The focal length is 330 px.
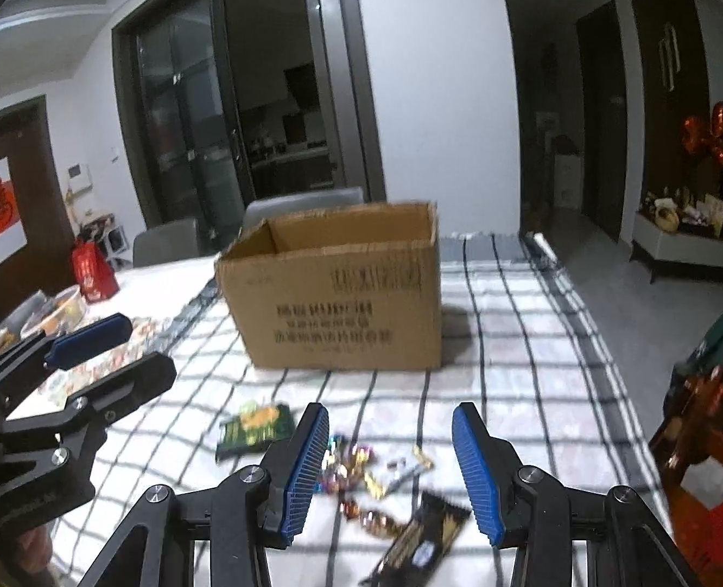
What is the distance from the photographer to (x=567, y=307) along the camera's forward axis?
0.411 m

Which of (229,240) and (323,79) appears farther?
(229,240)

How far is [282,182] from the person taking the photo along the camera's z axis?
11.768 ft

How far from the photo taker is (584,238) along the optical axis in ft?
7.606

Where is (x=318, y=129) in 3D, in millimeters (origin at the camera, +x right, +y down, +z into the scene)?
(-527, -1924, 3585)

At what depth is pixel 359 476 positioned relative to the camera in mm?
258

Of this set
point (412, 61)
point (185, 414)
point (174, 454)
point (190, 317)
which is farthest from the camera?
point (412, 61)

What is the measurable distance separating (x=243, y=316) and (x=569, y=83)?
371.8cm

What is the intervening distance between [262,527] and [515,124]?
1.497 meters

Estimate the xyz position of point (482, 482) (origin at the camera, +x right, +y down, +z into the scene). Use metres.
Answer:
(0.032, 0.051, 0.075)

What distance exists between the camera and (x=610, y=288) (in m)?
1.647

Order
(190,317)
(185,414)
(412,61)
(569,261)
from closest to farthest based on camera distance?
(185,414) → (190,317) → (412,61) → (569,261)

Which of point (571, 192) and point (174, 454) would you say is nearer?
point (174, 454)

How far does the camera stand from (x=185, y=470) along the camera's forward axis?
0.933 ft

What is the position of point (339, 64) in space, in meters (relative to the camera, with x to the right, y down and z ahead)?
(-0.129, -1.095, 1.326)

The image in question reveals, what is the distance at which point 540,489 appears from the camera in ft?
0.206

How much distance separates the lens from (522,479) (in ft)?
0.221

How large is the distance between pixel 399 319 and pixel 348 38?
1401 mm

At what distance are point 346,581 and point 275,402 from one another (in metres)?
0.217

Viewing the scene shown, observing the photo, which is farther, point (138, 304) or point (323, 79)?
point (323, 79)

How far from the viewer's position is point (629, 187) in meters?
1.858

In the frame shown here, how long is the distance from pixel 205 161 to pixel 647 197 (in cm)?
287.0

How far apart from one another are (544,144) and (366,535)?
3.846m
